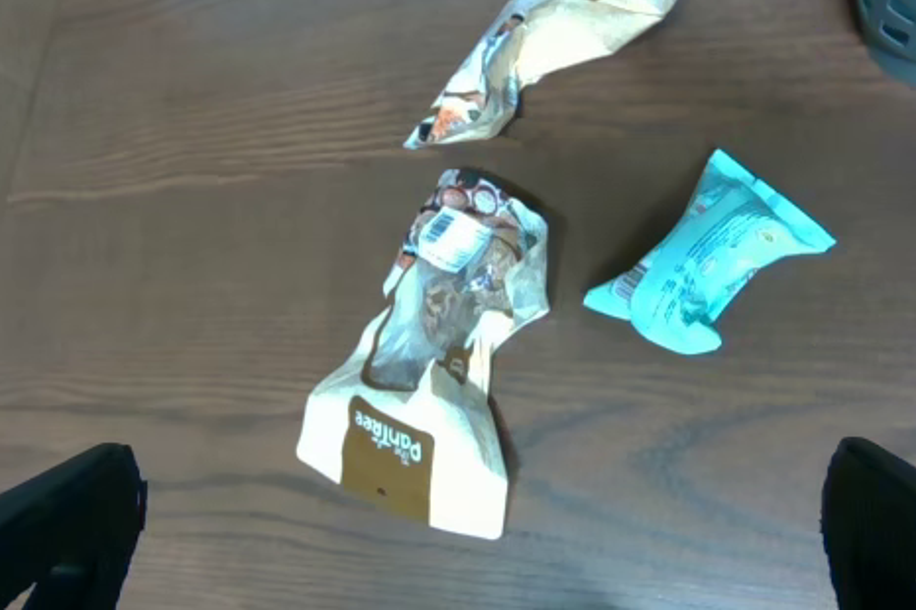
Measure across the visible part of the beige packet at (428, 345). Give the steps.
Real span ~ 22.3 cm
Edge pixels: (395, 512), (464, 170)
Apparent span = sqrt((464 - 395)**2 + (512 - 170)**2) = 349 px
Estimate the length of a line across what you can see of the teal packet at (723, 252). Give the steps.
Real span ~ 11.5 cm
Edge pixels: (647, 337), (778, 193)
Apparent span = sqrt((778 - 647)**2 + (337 - 193)**2) = 195 px
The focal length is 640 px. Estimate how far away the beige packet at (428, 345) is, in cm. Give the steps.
Depth = focal length * real span / apparent span = 640 * 22.3 / 349 = 40.9 cm
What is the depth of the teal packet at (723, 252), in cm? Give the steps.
Depth = focal length * real span / apparent span = 640 * 11.5 / 195 = 37.7 cm
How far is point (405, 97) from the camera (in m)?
0.50
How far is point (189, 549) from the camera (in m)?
0.44
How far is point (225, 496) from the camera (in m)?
0.45
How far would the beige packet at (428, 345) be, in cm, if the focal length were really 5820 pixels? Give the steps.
Depth = focal length * real span / apparent span = 5820 * 22.3 / 349 = 371.9 cm
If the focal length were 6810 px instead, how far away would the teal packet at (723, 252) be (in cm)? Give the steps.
Depth = focal length * real span / apparent span = 6810 * 11.5 / 195 = 401.6 cm
